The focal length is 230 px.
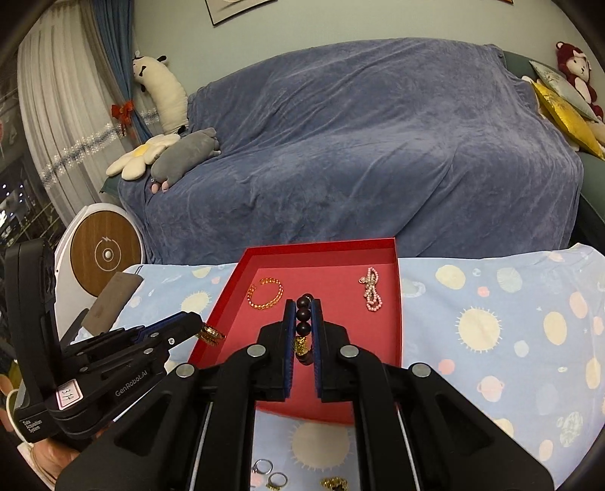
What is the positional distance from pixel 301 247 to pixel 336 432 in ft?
0.864

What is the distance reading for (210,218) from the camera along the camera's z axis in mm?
921

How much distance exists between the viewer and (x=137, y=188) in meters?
1.014

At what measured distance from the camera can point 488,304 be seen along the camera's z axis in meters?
0.232

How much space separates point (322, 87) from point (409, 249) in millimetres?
828

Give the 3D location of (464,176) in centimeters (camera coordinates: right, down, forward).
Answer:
(50.5, -21.7, 57.8)

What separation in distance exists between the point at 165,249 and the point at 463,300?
4.275 feet

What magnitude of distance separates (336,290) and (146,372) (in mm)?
275

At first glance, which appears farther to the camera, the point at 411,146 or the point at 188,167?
the point at 188,167

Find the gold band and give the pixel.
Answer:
[212, 334]

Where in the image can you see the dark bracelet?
(304, 315)

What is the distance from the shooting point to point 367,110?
0.879 m

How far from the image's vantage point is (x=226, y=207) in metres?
0.876

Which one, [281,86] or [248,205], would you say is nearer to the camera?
[248,205]

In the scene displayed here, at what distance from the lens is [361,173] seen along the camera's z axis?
68.3 cm

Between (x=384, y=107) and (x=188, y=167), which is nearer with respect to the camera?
(x=384, y=107)

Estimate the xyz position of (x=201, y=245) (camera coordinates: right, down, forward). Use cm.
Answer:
(-46.8, 0.1, 101.1)

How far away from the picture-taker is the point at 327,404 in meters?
0.209

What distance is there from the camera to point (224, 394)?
54 millimetres
